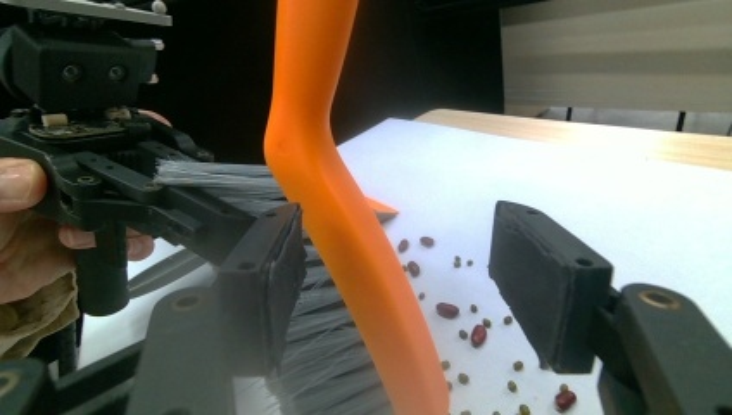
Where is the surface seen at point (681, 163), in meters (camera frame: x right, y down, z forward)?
(0.299, -0.041, 0.352)

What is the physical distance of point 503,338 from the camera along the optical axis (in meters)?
0.227

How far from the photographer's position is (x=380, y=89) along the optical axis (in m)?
1.024

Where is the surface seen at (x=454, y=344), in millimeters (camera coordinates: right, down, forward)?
(56, 86, 233)

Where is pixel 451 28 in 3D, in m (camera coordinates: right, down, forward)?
(0.255, -0.528, 1.108)

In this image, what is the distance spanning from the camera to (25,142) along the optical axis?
15.7 cm

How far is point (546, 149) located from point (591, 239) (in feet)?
0.523

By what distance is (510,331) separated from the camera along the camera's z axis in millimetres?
230

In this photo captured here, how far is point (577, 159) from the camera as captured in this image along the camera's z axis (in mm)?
371

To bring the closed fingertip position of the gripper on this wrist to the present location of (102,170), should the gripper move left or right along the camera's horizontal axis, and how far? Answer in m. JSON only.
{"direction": "left", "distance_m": 0.116}

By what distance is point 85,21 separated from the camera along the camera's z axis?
17.2 cm

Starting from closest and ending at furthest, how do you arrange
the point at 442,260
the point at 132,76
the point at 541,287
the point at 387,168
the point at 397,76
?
the point at 541,287
the point at 132,76
the point at 442,260
the point at 387,168
the point at 397,76

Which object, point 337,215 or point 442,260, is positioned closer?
point 337,215

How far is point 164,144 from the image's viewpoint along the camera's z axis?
0.194 m

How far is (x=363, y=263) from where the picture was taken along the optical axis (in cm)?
9.8

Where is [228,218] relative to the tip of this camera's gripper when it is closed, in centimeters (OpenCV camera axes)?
(-5.5, -0.2, 1.5)

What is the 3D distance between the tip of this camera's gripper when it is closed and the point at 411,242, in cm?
22.6

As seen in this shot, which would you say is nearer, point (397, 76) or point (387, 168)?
point (387, 168)

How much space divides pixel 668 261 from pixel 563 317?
23.4 centimetres

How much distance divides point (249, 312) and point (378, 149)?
492mm

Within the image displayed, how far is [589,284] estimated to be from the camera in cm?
6.7

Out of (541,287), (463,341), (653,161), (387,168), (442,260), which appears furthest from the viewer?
(387,168)

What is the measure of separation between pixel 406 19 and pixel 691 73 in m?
0.866

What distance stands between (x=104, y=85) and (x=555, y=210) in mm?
324

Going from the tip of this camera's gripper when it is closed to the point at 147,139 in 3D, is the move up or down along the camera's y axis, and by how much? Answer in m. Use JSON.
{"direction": "up", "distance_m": 0.042}

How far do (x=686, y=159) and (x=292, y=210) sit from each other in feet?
1.371

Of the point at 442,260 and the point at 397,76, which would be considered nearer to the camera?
the point at 442,260
